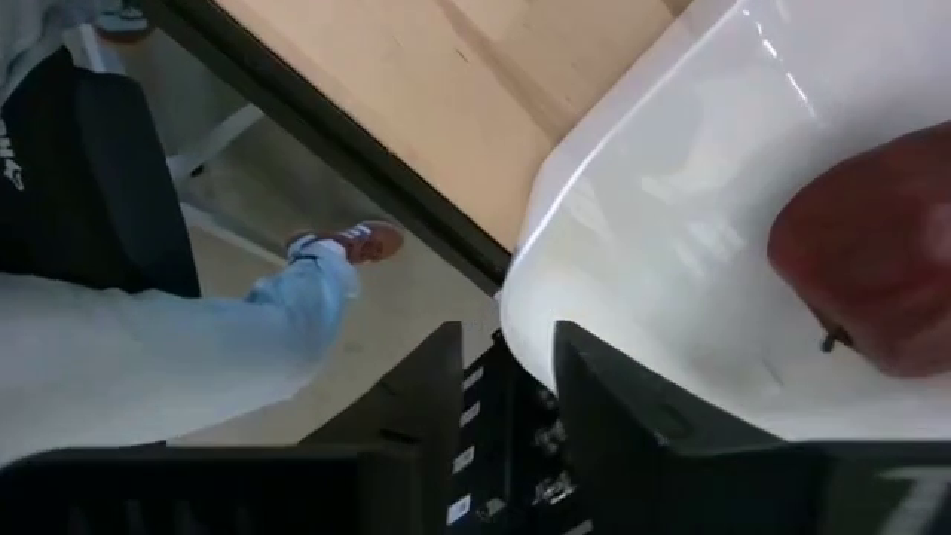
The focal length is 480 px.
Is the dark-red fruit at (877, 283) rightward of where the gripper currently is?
yes

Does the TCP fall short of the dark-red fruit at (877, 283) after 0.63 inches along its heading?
yes

